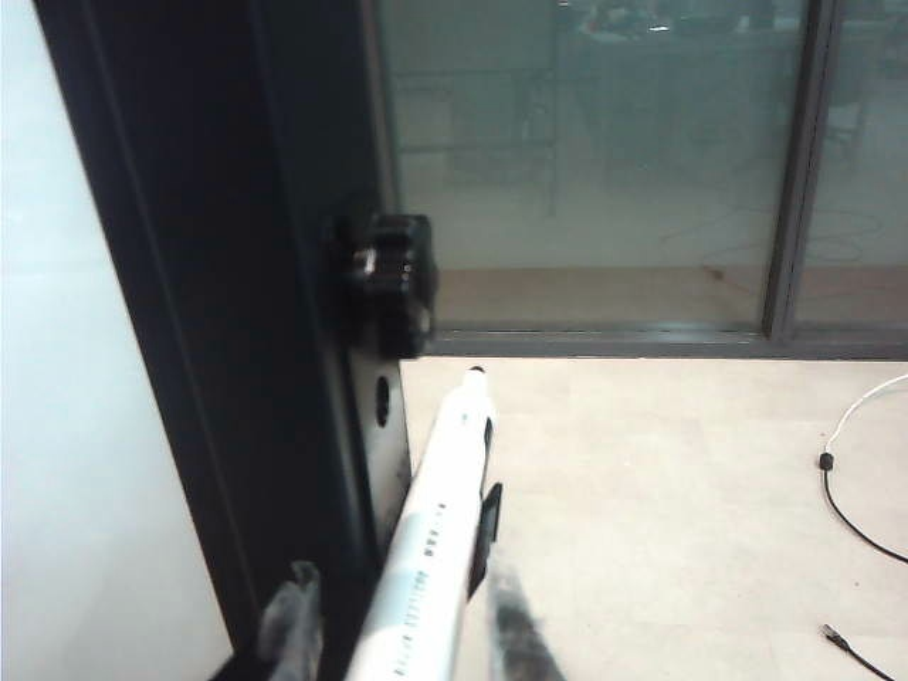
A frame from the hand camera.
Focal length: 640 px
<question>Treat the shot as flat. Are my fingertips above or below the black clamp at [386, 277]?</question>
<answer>below</answer>
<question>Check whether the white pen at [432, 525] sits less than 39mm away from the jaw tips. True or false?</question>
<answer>true</answer>
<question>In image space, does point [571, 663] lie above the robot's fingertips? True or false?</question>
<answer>false</answer>
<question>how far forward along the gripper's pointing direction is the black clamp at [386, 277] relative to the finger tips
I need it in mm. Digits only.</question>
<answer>18</answer>
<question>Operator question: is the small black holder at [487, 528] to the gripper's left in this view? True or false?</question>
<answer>false</answer>
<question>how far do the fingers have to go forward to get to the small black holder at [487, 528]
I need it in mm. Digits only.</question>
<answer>21</answer>
